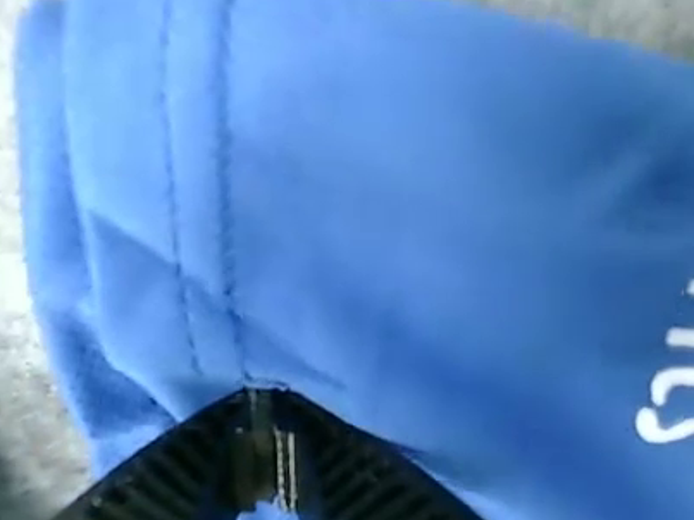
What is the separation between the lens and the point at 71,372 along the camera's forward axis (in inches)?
4.33

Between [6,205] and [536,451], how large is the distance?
0.086 meters

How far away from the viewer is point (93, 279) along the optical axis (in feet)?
0.340

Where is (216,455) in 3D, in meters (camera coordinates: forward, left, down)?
(0.106, 0.018, 0.027)

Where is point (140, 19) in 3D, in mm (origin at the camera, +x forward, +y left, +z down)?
(92, 24, -28)

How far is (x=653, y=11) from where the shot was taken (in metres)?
0.098

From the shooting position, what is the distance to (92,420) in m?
0.115

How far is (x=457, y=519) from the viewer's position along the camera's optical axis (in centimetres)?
9.4

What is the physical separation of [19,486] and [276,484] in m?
0.044

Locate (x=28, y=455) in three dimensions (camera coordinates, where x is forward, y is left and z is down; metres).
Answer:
(0.122, 0.051, 0.031)

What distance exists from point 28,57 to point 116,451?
0.196ft

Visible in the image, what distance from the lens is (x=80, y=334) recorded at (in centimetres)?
10.8

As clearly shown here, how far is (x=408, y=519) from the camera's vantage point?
0.309ft

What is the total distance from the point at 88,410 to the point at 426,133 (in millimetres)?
63

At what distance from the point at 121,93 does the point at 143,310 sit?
29 mm

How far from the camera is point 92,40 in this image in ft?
0.303

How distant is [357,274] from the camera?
0.357 feet

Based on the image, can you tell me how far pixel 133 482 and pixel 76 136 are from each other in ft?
0.145
